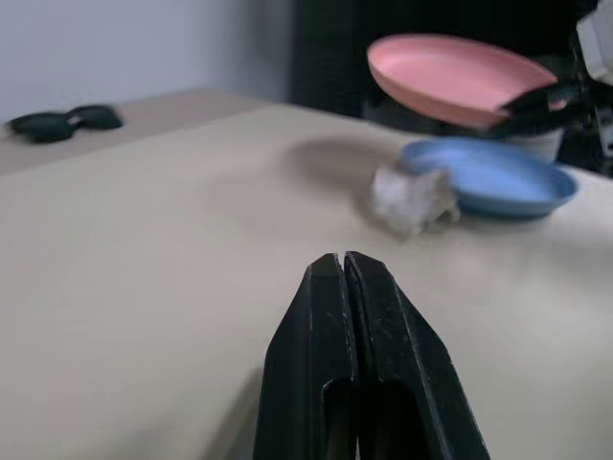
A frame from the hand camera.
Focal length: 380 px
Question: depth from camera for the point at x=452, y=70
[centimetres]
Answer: ~42.2 centimetres

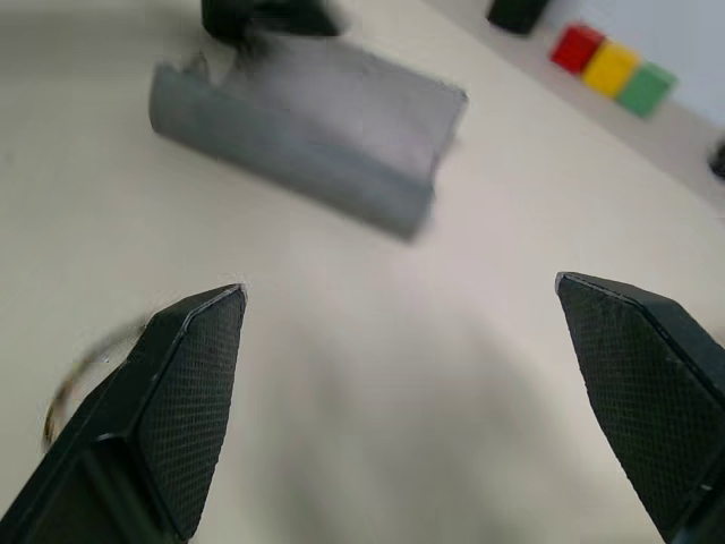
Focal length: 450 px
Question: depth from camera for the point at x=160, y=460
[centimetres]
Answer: ~6.1 centimetres

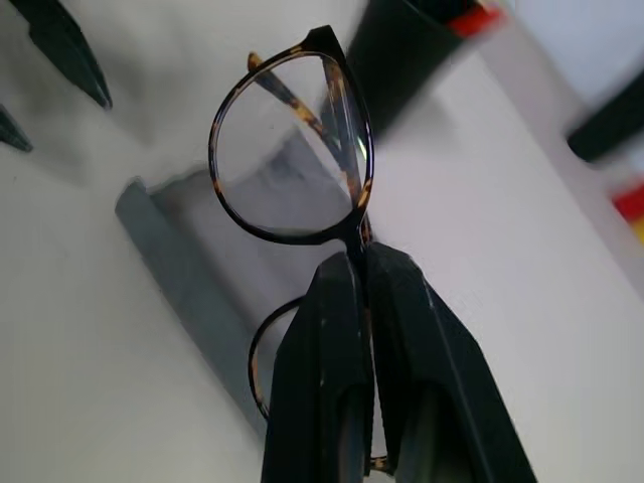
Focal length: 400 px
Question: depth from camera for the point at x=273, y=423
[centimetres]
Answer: ~5.9 centimetres

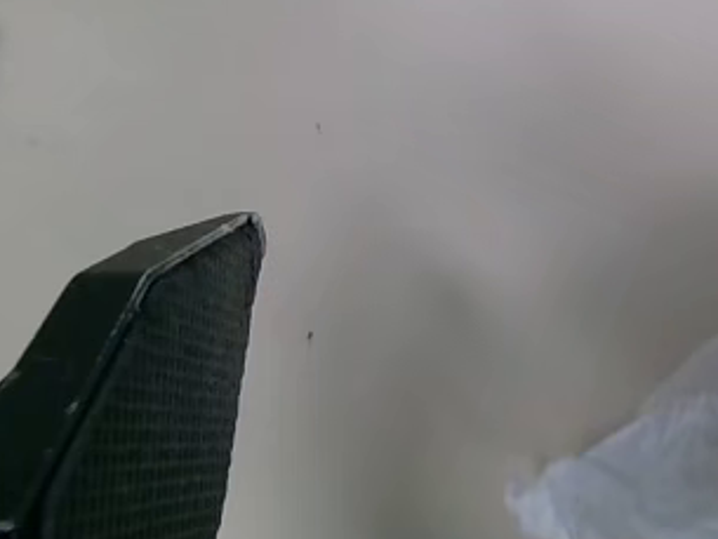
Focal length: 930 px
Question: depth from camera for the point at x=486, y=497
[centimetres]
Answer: ~14.2 centimetres

